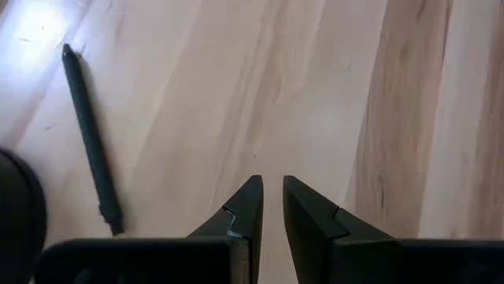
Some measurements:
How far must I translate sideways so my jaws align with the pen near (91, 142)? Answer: left 11.7 cm
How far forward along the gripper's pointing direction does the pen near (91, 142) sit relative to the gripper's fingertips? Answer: 6.0 cm
